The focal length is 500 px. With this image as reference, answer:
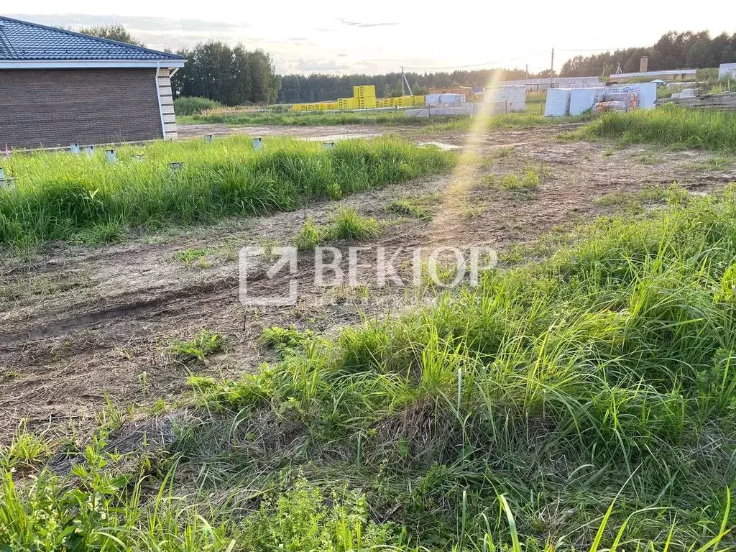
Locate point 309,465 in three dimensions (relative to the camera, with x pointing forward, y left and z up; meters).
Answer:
(2.09, 0.24, -0.79)

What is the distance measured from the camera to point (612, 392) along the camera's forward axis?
211cm

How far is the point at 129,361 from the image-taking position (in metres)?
3.05

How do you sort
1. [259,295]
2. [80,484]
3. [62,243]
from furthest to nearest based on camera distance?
1. [62,243]
2. [259,295]
3. [80,484]

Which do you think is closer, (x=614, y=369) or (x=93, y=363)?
(x=614, y=369)

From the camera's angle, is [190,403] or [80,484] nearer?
[80,484]

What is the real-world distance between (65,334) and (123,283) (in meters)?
0.89

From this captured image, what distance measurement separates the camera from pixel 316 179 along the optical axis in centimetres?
701

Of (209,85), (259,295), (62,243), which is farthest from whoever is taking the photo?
(209,85)

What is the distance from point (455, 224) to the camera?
18.7 feet

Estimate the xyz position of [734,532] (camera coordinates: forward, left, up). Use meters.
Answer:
(1.71, -1.25, -0.88)

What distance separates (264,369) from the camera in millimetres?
2666

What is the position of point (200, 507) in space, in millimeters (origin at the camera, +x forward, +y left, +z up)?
(1909, 639, -879)

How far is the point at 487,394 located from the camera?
7.28 ft

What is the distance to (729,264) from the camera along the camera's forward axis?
3.31 meters

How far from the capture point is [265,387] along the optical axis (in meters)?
2.52

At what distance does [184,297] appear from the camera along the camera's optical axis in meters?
3.99

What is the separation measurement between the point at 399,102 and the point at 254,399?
3800 cm

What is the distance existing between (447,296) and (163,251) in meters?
3.21

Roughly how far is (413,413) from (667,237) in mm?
2774

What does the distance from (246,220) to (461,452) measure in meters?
4.60

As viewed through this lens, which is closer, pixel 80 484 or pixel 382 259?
pixel 80 484

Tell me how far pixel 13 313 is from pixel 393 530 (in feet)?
11.0
